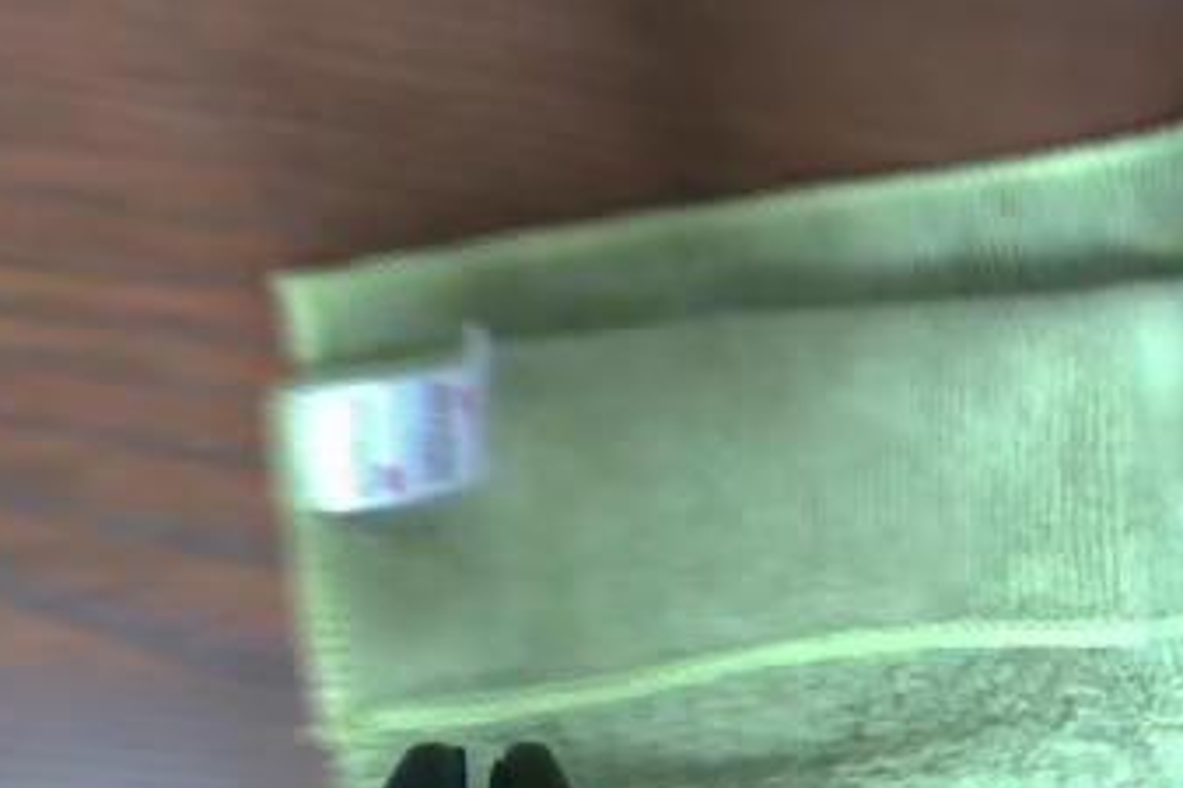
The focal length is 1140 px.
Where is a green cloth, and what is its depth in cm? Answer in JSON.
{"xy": [971, 569], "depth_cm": 20.1}
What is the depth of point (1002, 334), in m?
0.206
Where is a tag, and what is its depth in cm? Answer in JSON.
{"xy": [386, 432], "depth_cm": 19.0}
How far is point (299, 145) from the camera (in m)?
0.214
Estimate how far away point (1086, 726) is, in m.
0.200
